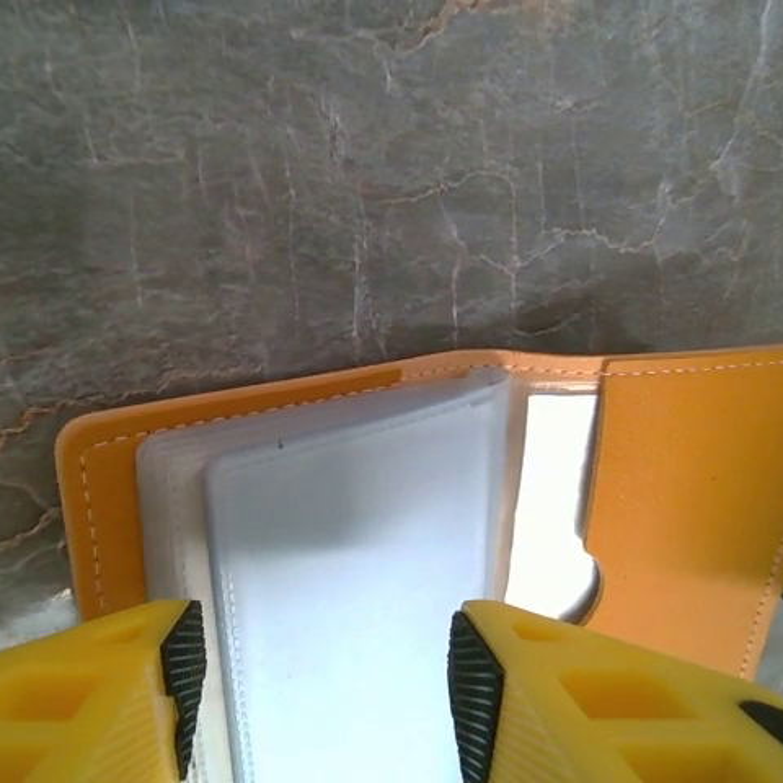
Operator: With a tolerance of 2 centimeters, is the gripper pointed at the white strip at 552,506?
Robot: No
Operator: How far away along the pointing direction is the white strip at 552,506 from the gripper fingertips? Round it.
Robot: 5 centimeters
